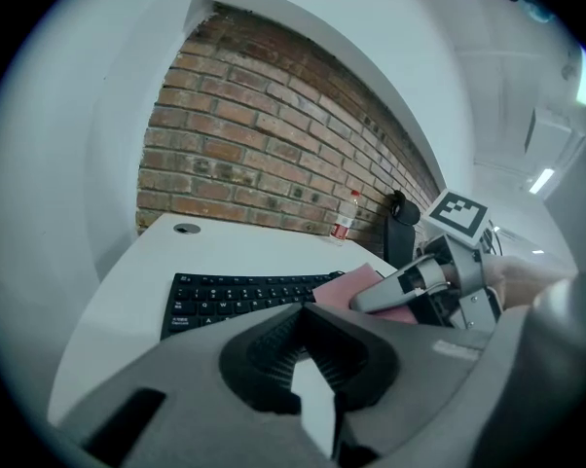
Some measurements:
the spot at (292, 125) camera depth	41.8 centimetres.
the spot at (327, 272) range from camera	34.8 centimetres.
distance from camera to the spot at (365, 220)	74.7 centimetres.
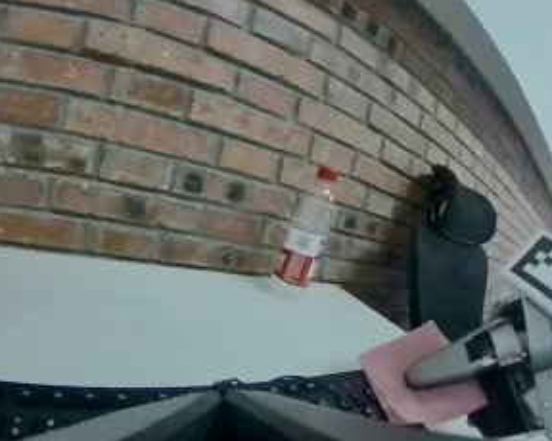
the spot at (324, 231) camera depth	47.3 centimetres.
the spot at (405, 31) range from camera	62.7 centimetres.
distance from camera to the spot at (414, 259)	57.3 centimetres.
